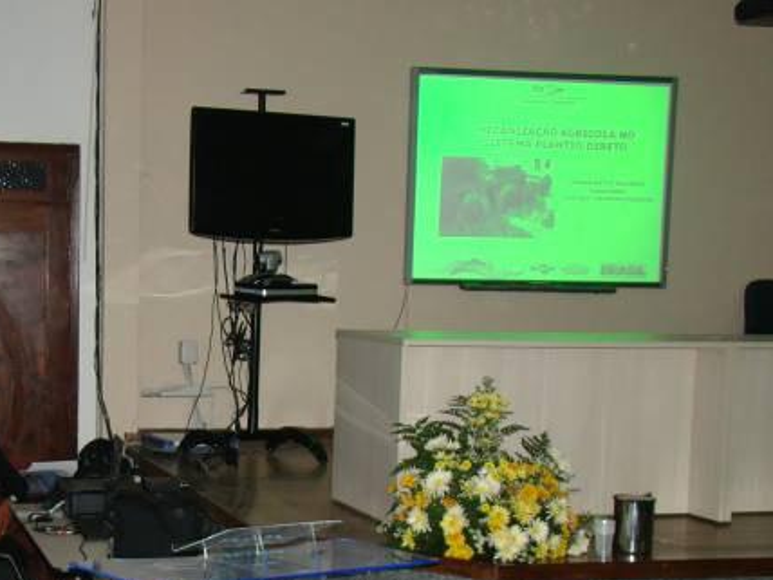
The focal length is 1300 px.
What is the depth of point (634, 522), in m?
4.52
